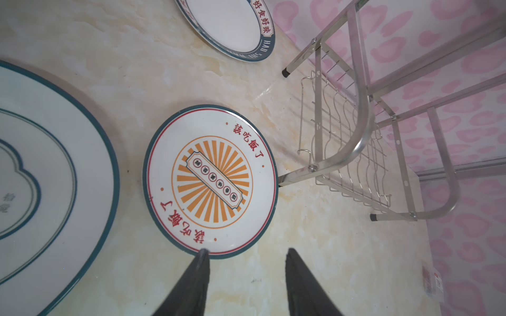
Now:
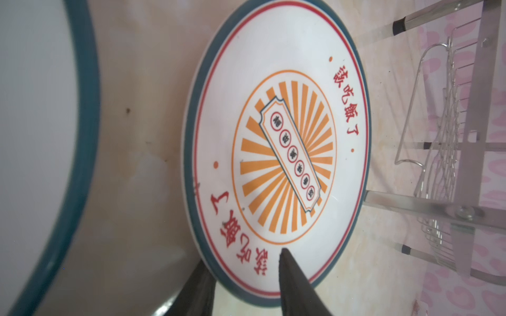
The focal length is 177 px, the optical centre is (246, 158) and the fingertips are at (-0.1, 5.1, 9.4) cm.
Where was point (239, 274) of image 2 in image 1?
[183, 240]
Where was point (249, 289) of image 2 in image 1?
[191, 248]
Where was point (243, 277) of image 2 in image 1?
[185, 242]
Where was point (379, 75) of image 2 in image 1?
[280, 105]
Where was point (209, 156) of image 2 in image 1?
[157, 185]
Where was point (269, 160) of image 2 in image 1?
[196, 183]
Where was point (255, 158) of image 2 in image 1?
[186, 183]
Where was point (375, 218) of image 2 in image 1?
[318, 196]
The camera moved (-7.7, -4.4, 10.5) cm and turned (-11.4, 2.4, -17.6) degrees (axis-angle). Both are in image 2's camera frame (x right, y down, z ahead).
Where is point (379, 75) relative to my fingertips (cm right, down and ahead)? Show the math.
Match in image 1: (280, 105)
Lens distortion: small
Without the rotation = (280, 105) rotated by (11.4, -2.4, 17.6) degrees = (296, 78)
Parallax in x = 296 − 379 = -83 px
Pixels from centre = 296 − 246 = 50 px
Depth = (focal length × move right − pixels from centre × move ahead) / parallax = (177 × (-7.7) − 50 × 10.5) / (-83) = (-1362.9 − 525) / (-83) = -1887.9 / (-83) = 22.7 cm
Right of the camera ≈ 17.1 cm
Down from the camera ≈ -9.9 cm
From the fingertips = (right, down, depth) − fingertips = (17.1, -9.9, 22.7) − (-0.1, 5.1, 9.4) = (17.2, -15.0, 13.3) cm
Between the fingers? no
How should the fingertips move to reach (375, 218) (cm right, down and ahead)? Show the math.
Match in image 1: (318, 196)
Lens distortion: small
Without the rotation = (318, 196) rotated by (11.4, -2.4, 17.6) degrees = (299, 178)
Parallax in x = 299 − 375 = -76 px
Pixels from centre = 299 − 246 = 53 px
Depth = (focal length × move right − pixels from centre × move ahead) / parallax = (177 × (-7.7) − 53 × 10.5) / (-76) = (-1362.9 − 556.5) / (-76) = -1919.4 / (-76) = 25.3 cm
Right of the camera ≈ 18.6 cm
Down from the camera ≈ 8.1 cm
From the fingertips = (right, down, depth) − fingertips = (18.6, 8.1, 25.3) − (-0.1, 5.1, 9.4) = (18.7, 3.0, 15.9) cm
Between the fingers? no
